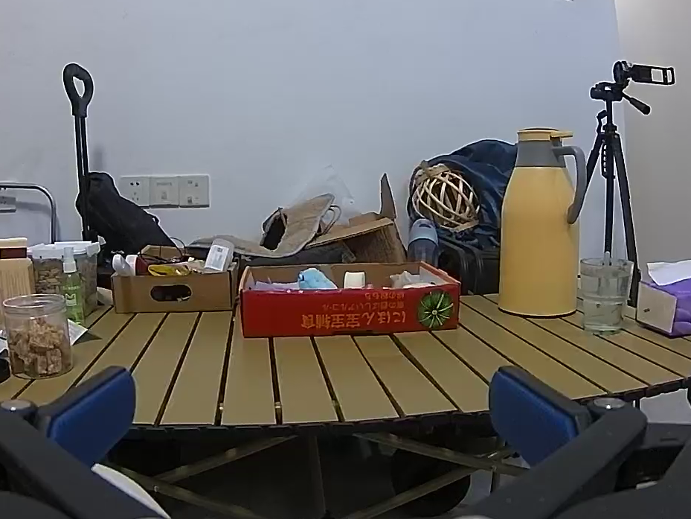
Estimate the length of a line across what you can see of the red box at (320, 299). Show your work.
True span ≈ 32.6 cm
Edges: (240, 302), (459, 296)
Apparent span = sqrt((459 - 240)^2 + (302 - 296)^2) = 219 px
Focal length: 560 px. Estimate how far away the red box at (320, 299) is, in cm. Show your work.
Distance from the camera = focal length * true span / apparent span = 560 * 32.6 / 219 = 83.4 cm
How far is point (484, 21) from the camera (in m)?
1.612
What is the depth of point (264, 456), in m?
0.644
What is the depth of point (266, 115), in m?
1.566
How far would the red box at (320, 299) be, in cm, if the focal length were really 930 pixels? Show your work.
Distance from the camera = focal length * true span / apparent span = 930 * 32.6 / 219 = 138.4 cm
